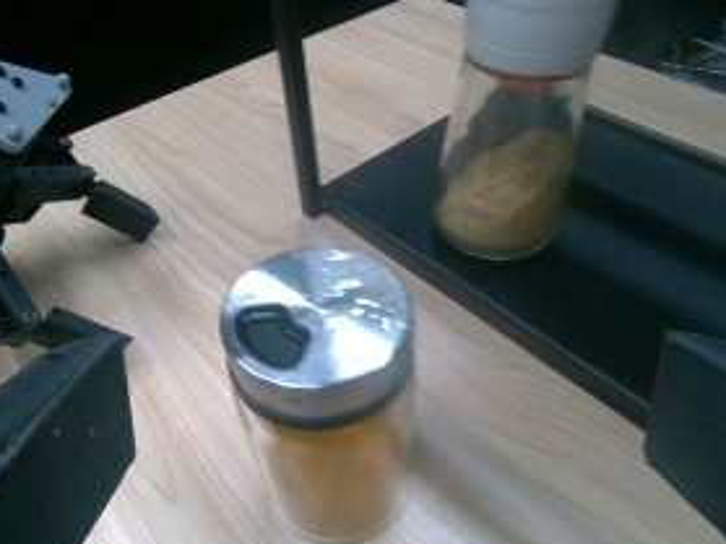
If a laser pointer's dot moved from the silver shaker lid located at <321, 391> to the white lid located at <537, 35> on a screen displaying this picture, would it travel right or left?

Right

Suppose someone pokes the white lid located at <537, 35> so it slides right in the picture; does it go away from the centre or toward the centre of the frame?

Away from the centre

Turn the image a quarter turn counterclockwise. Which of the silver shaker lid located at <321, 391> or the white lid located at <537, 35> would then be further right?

The silver shaker lid

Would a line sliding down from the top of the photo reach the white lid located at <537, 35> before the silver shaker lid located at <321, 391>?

Yes

